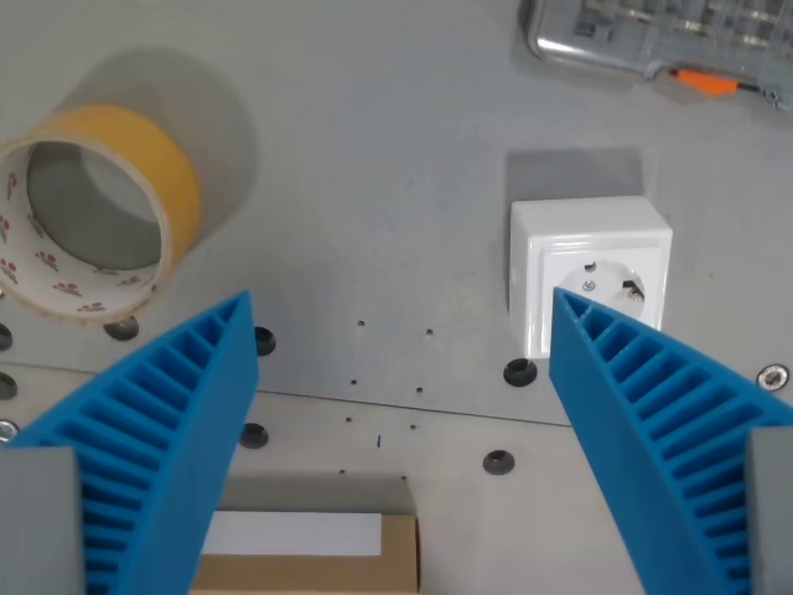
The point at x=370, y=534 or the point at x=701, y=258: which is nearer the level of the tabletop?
The point at x=701, y=258 is lower.
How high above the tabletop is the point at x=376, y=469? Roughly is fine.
Its height is 0 cm.
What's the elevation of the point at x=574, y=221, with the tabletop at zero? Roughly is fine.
It's 3 cm up.
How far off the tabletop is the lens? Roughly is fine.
The camera is at 35 cm.
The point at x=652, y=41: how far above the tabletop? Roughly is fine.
Its height is 2 cm.
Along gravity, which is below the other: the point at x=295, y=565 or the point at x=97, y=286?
The point at x=97, y=286 is lower.
